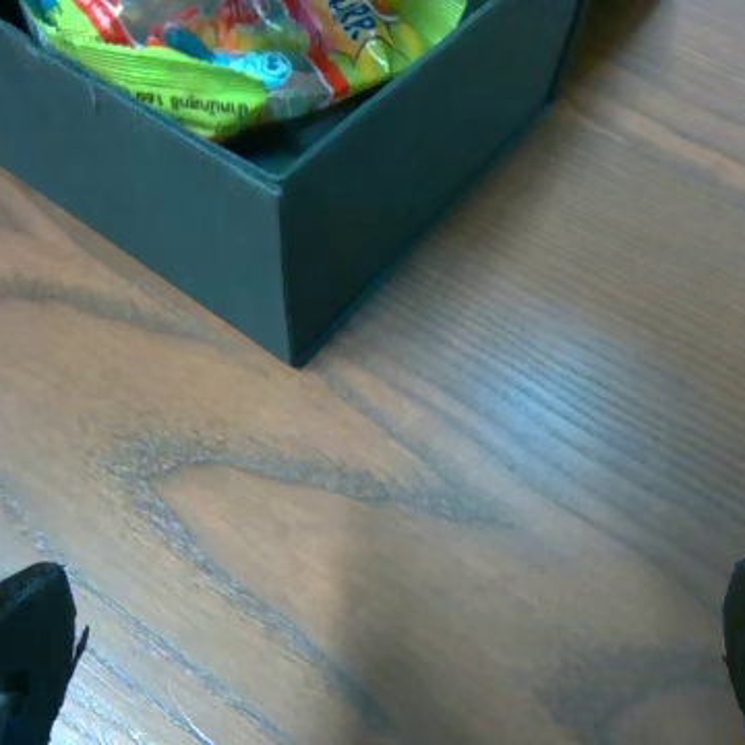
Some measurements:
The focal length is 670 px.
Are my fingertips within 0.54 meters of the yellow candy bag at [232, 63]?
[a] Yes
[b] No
a
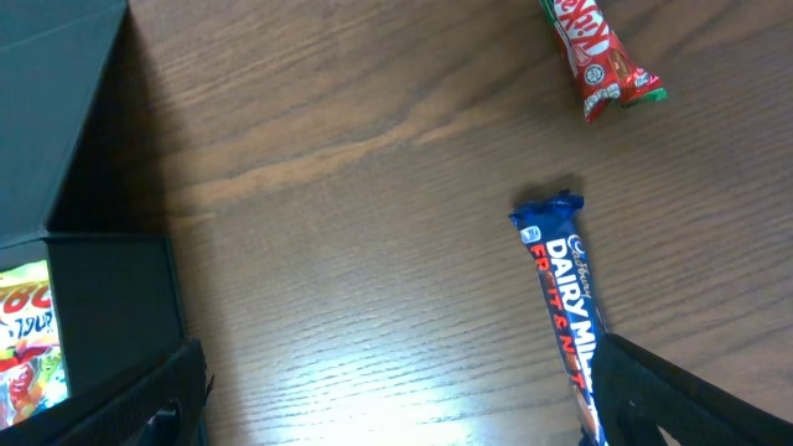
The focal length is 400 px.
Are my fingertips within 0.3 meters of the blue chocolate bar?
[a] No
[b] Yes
b
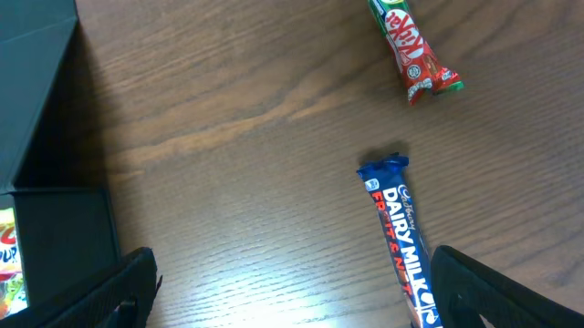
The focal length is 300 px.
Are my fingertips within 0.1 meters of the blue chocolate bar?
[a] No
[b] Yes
a
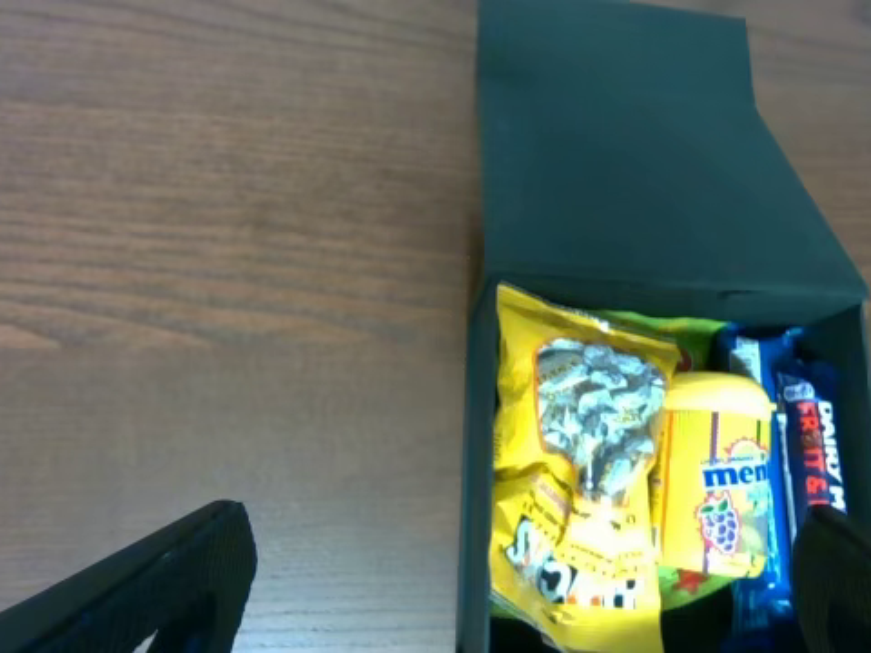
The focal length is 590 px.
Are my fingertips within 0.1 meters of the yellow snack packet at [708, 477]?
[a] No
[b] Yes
a
